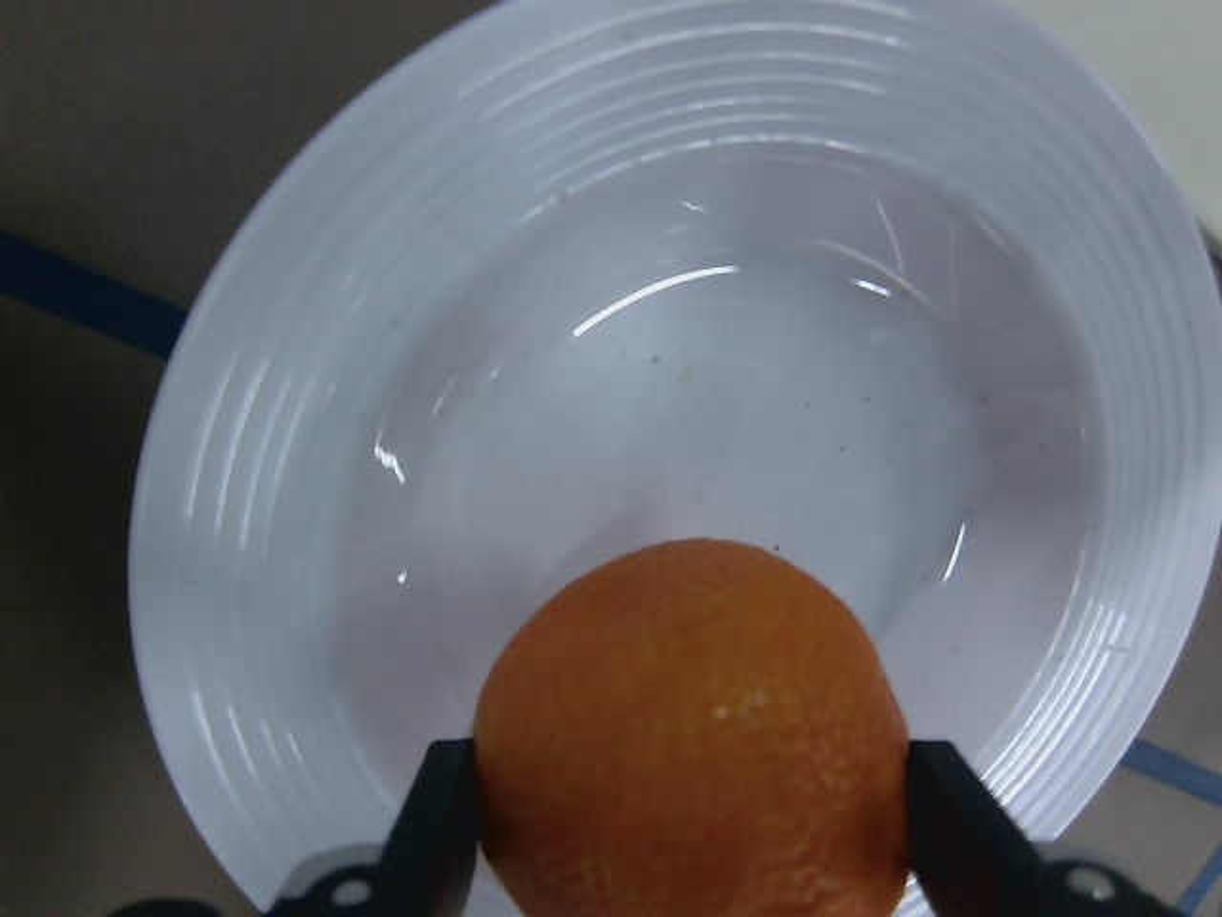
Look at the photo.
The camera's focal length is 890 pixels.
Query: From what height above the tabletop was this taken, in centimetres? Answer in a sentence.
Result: It's 18.1 cm up.
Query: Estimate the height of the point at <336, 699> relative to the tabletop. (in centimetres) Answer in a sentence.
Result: Its height is 2.5 cm.
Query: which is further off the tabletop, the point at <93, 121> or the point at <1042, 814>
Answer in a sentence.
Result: It's the point at <1042, 814>.
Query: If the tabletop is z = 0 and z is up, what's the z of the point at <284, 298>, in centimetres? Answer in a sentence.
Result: Its height is 3.2 cm.
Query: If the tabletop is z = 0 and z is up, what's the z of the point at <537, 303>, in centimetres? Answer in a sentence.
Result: Its height is 1.7 cm.
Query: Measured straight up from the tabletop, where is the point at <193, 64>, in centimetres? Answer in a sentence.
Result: It's 0.0 cm up.
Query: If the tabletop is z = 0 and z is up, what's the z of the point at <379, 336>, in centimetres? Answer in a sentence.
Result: Its height is 2.7 cm.
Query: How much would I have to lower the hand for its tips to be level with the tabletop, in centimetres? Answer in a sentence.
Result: The drop is 5.4 cm.
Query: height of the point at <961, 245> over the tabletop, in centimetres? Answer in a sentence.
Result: Its height is 2.6 cm.
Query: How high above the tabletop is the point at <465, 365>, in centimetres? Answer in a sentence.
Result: It's 1.8 cm up.
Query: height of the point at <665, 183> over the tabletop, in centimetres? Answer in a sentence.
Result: Its height is 2.4 cm.
